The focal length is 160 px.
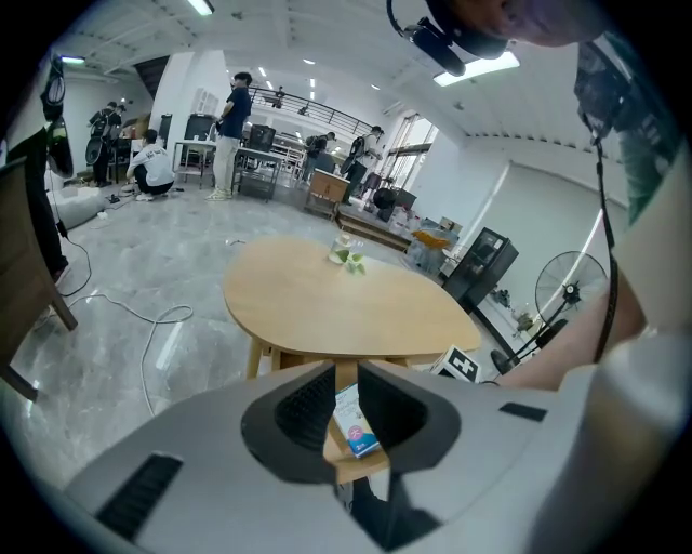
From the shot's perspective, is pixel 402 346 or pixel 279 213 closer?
pixel 402 346

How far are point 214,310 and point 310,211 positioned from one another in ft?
8.62

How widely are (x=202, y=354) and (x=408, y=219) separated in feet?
12.74

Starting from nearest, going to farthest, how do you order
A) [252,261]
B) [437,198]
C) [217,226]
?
[252,261] → [217,226] → [437,198]

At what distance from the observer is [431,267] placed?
294.3cm

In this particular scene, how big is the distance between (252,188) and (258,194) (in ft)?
0.53

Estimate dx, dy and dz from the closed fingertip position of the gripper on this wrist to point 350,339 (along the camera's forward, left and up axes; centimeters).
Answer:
(22.7, -0.4, -7.7)

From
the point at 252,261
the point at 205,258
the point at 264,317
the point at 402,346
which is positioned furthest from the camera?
the point at 205,258

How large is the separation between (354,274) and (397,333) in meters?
0.26

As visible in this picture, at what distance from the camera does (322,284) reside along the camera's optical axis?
1.514 ft

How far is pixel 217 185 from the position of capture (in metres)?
2.06

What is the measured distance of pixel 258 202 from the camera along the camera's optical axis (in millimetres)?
2404

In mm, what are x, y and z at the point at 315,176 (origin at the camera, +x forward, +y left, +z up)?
(2421, 497, 1683)

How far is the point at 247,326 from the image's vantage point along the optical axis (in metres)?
0.26

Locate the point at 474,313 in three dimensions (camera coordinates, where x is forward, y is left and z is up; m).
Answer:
(2.149, -2.024, -0.545)

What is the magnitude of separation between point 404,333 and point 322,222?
2.62m

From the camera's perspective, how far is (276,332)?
28.0cm

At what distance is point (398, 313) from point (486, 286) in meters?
2.16

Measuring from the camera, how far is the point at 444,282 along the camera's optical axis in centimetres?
213.8

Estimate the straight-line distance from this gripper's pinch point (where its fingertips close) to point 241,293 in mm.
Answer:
310

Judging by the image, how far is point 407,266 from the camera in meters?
2.65

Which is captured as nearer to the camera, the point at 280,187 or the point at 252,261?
the point at 252,261

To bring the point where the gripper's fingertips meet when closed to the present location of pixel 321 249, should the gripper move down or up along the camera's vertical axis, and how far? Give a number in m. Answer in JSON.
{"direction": "up", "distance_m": 0.170}

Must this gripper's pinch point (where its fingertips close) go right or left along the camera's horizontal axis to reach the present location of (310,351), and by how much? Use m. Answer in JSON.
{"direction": "left", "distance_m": 0.070}

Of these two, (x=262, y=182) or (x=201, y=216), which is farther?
(x=262, y=182)

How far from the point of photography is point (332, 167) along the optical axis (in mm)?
2716

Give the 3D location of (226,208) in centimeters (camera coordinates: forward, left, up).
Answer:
(176.8, 155.6, 92.4)
